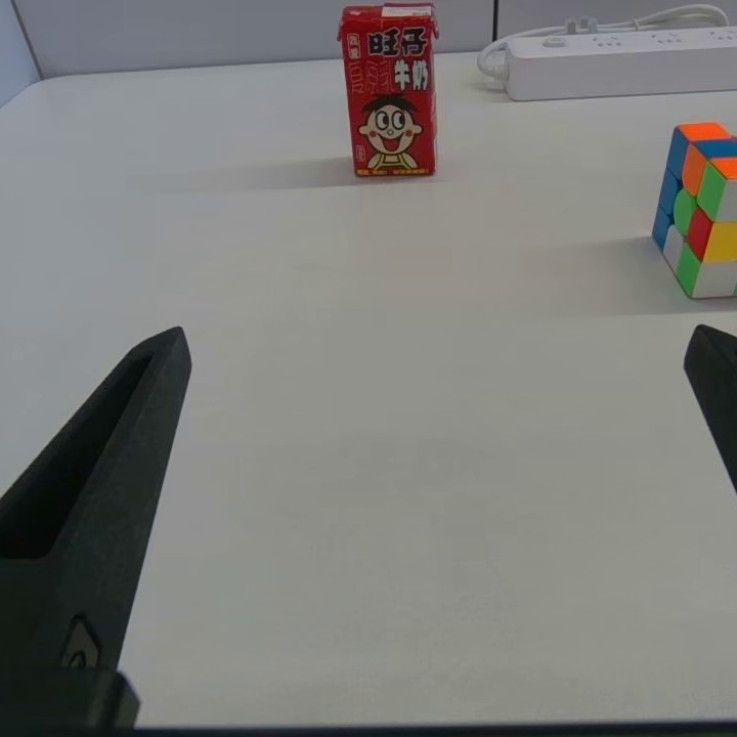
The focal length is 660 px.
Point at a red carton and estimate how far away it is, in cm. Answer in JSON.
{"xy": [389, 32], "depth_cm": 34.1}
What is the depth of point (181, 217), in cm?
37.2
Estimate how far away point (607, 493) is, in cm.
21.1
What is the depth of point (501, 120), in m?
0.452
